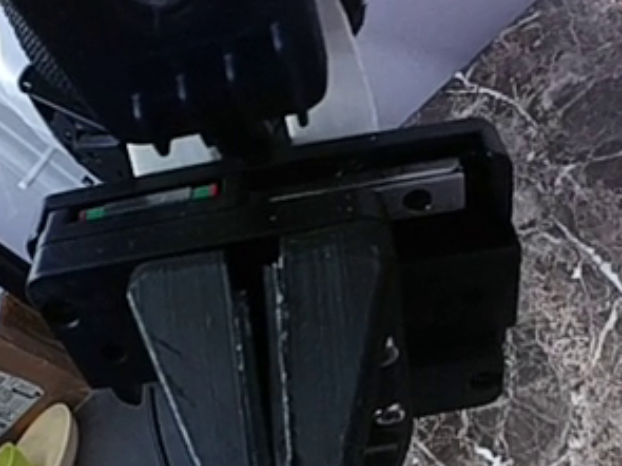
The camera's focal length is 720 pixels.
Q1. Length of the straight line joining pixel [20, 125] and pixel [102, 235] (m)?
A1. about 0.320 metres

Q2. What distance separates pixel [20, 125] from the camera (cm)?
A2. about 41.8 centimetres

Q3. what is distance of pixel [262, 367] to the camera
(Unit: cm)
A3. about 12.6 centimetres

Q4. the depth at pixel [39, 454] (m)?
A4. about 0.801 metres

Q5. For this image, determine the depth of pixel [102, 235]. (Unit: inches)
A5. about 5.4 inches

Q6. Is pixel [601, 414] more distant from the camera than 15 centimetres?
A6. yes

